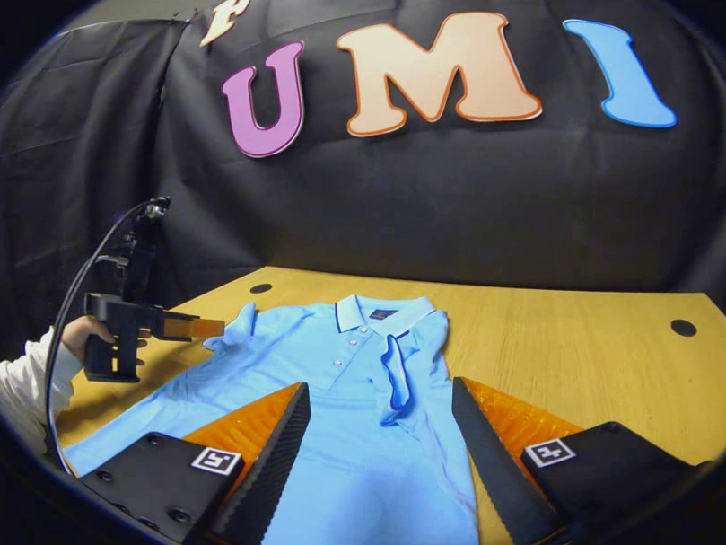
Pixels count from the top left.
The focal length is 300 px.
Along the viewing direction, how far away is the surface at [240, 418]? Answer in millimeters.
103 mm
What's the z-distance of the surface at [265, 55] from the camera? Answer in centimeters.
47.2 cm
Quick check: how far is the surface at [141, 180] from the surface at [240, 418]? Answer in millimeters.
1004 mm
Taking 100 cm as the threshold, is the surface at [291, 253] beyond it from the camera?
no
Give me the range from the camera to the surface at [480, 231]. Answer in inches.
18.4 in
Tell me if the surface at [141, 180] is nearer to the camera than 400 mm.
no
